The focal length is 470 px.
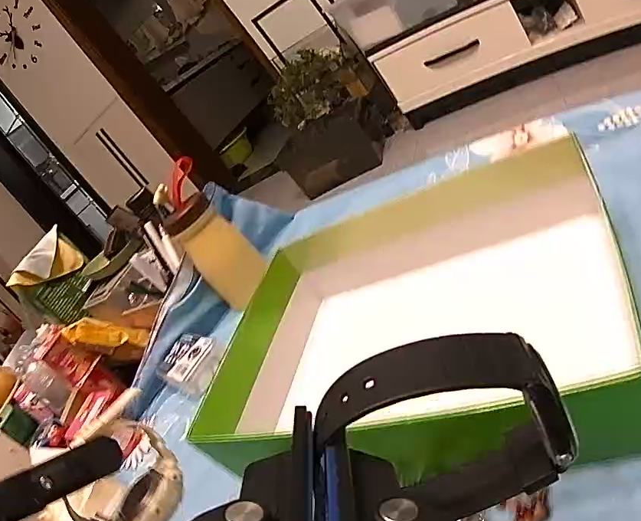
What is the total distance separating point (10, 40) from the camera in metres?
2.39

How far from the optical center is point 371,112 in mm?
1922

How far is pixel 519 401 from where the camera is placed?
0.566 feet

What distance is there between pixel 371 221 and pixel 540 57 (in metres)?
1.58

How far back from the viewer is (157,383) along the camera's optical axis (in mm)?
518

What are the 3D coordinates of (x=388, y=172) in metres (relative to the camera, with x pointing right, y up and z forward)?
(0.258, 0.338, 1.765)

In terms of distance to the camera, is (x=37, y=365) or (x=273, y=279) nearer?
(x=273, y=279)

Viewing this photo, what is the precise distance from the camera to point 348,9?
1.64m

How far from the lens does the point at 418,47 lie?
1641 millimetres

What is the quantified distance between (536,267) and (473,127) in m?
1.47

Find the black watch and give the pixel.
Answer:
[452,391]

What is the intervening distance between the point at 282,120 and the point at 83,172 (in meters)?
1.74

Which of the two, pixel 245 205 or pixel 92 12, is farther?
pixel 92 12

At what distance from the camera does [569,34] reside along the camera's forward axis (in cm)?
143.3

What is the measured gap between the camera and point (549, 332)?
27.1cm

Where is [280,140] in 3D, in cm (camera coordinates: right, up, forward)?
(-27.0, 82.2, 315.4)

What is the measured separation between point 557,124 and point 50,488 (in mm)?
522

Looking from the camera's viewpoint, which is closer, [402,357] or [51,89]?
[402,357]
